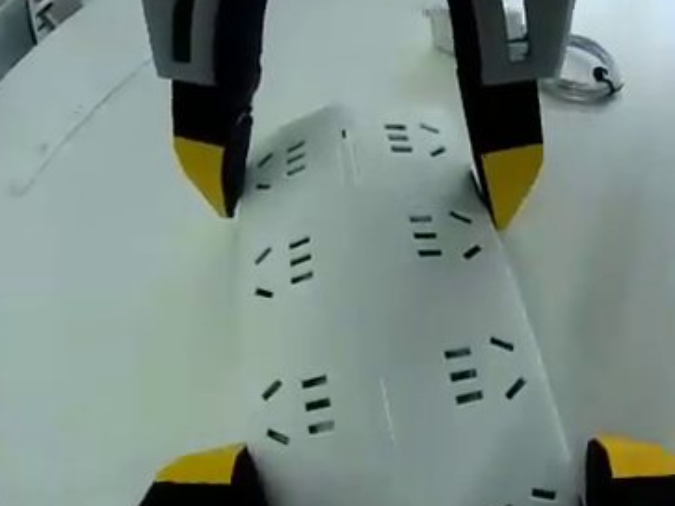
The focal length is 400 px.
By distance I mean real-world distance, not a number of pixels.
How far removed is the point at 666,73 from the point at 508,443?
0.292 meters

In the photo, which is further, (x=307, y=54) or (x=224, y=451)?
(x=307, y=54)

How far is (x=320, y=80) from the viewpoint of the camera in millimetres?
224

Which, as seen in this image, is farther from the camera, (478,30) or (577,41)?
(577,41)

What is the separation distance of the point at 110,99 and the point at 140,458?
282 mm

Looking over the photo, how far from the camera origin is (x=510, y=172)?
11.4cm

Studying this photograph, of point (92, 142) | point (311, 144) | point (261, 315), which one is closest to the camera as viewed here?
point (261, 315)

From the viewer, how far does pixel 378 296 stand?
11.2 cm

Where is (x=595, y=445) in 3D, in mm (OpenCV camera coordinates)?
(69, 54, 82)

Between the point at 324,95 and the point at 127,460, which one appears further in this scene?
the point at 324,95

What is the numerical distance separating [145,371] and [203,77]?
0.115 metres

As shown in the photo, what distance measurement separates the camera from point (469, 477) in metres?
0.081

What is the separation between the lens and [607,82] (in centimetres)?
17.8

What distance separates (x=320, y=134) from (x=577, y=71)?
17.7 cm

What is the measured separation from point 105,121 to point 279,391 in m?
0.269

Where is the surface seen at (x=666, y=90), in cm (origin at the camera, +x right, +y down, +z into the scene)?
(22.0, -11.9, 18.4)

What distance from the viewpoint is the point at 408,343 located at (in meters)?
0.104

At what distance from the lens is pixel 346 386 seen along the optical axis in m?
0.101

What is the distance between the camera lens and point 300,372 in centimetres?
10.7

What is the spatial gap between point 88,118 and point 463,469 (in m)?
0.353

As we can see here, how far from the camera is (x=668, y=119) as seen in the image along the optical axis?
6.65 inches

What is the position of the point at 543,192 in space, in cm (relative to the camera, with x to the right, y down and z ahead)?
(9.0, -2.8, 15.6)

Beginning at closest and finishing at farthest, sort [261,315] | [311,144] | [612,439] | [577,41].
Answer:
[612,439], [261,315], [311,144], [577,41]
